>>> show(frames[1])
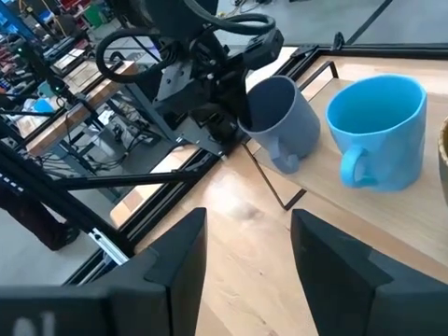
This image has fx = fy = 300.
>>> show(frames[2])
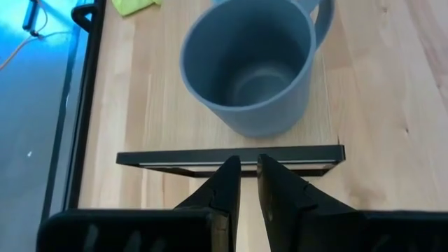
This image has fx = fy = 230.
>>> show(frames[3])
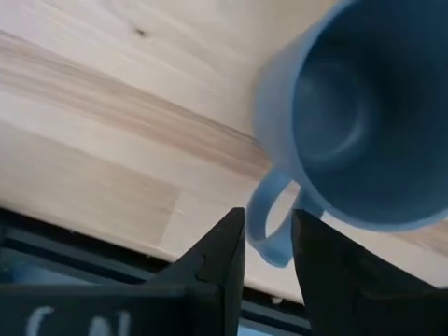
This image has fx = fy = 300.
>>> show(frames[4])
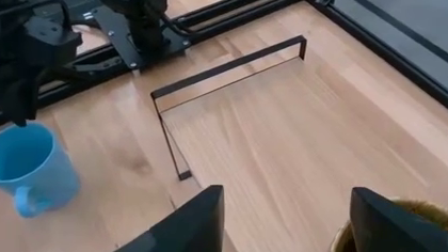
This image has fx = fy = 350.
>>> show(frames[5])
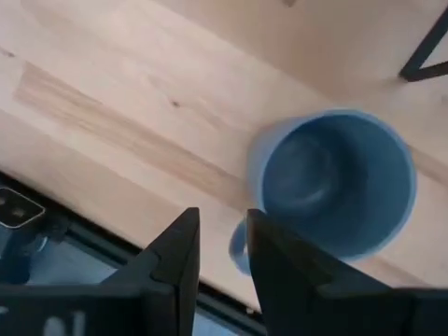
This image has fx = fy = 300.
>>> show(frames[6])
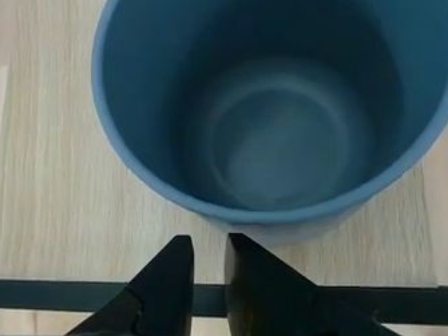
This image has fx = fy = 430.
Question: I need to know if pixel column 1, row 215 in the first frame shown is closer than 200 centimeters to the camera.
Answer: no

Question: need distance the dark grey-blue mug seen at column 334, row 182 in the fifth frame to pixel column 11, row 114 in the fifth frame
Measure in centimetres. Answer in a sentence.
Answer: The distance separating the dark grey-blue mug seen at column 334, row 182 in the fifth frame and pixel column 11, row 114 in the fifth frame is roughly 28.1 centimeters.

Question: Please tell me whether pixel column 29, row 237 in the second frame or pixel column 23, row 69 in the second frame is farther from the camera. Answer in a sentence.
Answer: Given pixel column 29, row 237 in the second frame and pixel column 23, row 69 in the second frame, the farther one from the lens is pixel column 23, row 69 in the second frame.

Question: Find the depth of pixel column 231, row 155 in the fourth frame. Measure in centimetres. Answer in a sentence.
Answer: Looking through the camera, pixel column 231, row 155 in the fourth frame is about 37.0 centimeters away.

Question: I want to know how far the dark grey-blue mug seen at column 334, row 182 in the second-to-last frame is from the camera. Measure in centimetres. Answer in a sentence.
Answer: Looking through the camera, the dark grey-blue mug seen at column 334, row 182 in the second-to-last frame is about 26.2 centimeters away.

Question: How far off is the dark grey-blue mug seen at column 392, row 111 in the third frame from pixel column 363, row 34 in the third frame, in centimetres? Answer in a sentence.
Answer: The straight-line distance between pixel column 363, row 34 in the third frame and the dark grey-blue mug seen at column 392, row 111 in the third frame is 5.0 centimeters.

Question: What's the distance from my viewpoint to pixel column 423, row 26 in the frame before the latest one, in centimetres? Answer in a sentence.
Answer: From where the picture was taken, pixel column 423, row 26 in the frame before the latest one is about 25.4 centimeters away.

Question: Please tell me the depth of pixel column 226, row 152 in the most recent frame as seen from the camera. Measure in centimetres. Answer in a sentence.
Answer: From where the picture was taken, pixel column 226, row 152 in the most recent frame is about 18.9 centimeters away.

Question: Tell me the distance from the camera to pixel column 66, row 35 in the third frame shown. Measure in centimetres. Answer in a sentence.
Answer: Relative to the camera, pixel column 66, row 35 in the third frame shown sits at a depth of 17.3 centimeters.

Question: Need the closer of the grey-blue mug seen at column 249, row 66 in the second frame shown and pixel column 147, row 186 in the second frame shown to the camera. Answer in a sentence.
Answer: From the camera's viewpoint, the closer of the grey-blue mug seen at column 249, row 66 in the second frame shown and pixel column 147, row 186 in the second frame shown is the grey-blue mug seen at column 249, row 66 in the second frame shown.

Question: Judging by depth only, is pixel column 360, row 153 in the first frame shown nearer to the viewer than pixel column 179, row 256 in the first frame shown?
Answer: no

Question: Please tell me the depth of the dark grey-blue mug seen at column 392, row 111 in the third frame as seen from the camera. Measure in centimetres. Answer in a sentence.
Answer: Along the camera's viewing axis, the dark grey-blue mug seen at column 392, row 111 in the third frame is 17.0 centimeters out.

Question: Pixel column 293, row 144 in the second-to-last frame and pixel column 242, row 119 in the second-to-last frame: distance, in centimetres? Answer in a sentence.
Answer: From pixel column 293, row 144 in the second-to-last frame to pixel column 242, row 119 in the second-to-last frame it is 4.7 centimeters.

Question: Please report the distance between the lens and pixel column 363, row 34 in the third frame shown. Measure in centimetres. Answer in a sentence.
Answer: The image puts pixel column 363, row 34 in the third frame shown at a depth of 14.6 centimeters.

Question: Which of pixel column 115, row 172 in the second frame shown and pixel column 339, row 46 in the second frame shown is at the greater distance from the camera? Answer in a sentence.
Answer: For pixel column 115, row 172 in the second frame shown versus pixel column 339, row 46 in the second frame shown, the deeper object is pixel column 115, row 172 in the second frame shown.

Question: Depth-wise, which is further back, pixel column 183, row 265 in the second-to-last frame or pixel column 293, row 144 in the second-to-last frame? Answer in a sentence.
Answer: Between pixel column 183, row 265 in the second-to-last frame and pixel column 293, row 144 in the second-to-last frame, the greater distance from the camera belongs to pixel column 293, row 144 in the second-to-last frame.

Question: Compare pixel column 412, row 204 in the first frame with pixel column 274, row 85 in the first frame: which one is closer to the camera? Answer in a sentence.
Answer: Of pixel column 412, row 204 in the first frame and pixel column 274, row 85 in the first frame, the one in front from the camera's view is pixel column 412, row 204 in the first frame.

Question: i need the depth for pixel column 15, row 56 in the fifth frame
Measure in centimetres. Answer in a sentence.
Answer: Pixel column 15, row 56 in the fifth frame sits 24.0 centimeters from the camera.

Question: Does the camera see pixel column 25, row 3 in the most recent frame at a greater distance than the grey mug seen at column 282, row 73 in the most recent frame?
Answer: yes

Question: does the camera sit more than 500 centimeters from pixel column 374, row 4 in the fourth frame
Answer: no

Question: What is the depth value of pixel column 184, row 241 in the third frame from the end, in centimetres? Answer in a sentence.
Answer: Seen from the camera, pixel column 184, row 241 in the third frame from the end lies at a depth of 6.9 centimeters.

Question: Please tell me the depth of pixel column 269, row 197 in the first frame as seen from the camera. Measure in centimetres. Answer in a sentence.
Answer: Measured from the camera, pixel column 269, row 197 in the first frame is 60.2 centimeters away.

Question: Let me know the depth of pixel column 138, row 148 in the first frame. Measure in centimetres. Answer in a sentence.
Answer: Pixel column 138, row 148 in the first frame appears at a camera distance of 245.7 centimeters.

